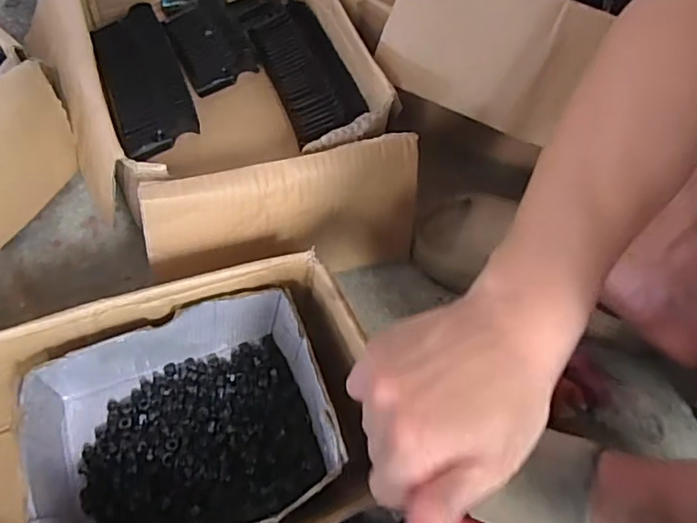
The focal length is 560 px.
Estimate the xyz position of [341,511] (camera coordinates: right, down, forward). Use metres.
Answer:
(-0.008, 0.161, 0.391)

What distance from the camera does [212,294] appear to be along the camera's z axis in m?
0.43

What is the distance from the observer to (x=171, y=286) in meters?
0.42

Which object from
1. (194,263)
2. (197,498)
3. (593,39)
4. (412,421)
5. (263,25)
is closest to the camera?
(412,421)

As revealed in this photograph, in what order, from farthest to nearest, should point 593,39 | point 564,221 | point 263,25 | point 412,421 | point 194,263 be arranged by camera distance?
point 263,25 > point 593,39 > point 194,263 > point 564,221 > point 412,421

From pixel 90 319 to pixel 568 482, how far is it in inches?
14.56

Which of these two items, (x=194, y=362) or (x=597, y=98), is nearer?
(x=597, y=98)

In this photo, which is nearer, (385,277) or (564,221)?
(564,221)

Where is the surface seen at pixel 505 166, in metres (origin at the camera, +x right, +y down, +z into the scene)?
(0.185, -0.118, 0.703)

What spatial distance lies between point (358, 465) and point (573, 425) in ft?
0.78

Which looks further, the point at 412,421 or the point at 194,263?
the point at 194,263

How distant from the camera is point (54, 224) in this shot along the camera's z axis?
0.56 meters

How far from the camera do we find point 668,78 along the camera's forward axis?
0.32 metres

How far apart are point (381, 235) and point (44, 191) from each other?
35.9 centimetres

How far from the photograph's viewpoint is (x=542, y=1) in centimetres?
53.2

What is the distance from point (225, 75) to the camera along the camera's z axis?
629 mm

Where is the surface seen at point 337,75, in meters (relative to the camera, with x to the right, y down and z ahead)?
(-0.015, -0.213, 0.625)

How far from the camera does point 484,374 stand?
0.30 meters

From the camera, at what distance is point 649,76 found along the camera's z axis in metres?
0.33

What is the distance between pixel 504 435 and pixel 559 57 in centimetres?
39.8

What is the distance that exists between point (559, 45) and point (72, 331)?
0.50m

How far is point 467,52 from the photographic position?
1.822ft

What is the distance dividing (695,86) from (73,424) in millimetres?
495
